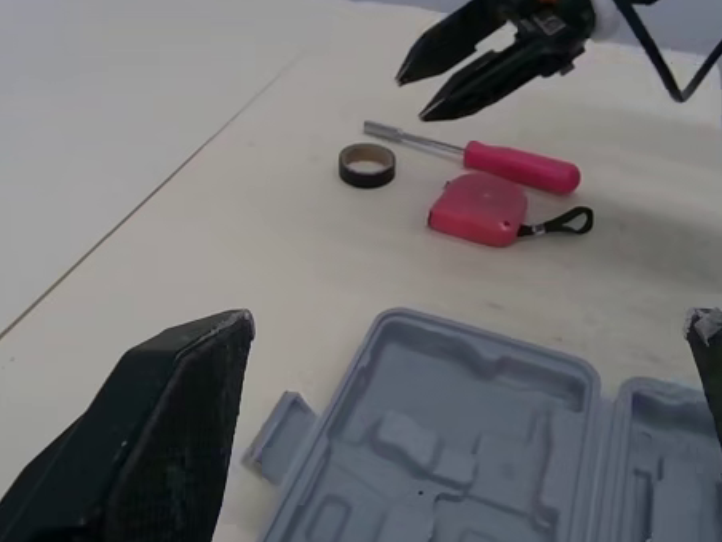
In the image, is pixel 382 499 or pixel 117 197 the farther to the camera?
pixel 117 197

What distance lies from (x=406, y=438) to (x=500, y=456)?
44mm

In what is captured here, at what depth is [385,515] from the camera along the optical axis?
265mm

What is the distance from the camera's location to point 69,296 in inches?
15.04

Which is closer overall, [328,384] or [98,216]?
[328,384]

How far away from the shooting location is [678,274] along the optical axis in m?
0.382

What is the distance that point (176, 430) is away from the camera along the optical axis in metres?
0.073

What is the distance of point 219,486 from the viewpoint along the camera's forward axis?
8.7 centimetres

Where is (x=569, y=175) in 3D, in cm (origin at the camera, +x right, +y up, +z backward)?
(14.7, 6.7, -43.3)

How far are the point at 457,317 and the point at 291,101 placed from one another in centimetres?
27.8

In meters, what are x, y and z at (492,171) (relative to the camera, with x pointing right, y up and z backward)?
(0.098, 0.073, -0.461)

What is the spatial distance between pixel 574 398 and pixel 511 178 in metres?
0.201

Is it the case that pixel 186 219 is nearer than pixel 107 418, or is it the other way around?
pixel 107 418

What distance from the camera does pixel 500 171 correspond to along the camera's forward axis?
456mm

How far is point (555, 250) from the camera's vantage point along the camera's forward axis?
40.2 centimetres

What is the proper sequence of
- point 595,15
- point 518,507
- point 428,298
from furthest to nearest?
point 428,298
point 595,15
point 518,507

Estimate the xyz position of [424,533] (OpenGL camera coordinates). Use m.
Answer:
(0.026, -0.108, -0.258)

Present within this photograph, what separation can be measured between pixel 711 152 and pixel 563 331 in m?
0.248

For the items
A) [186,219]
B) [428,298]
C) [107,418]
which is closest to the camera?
[107,418]

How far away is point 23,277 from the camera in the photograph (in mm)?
395

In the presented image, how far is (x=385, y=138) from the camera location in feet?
1.641

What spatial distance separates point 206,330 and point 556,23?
0.299 meters

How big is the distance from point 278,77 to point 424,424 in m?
0.386
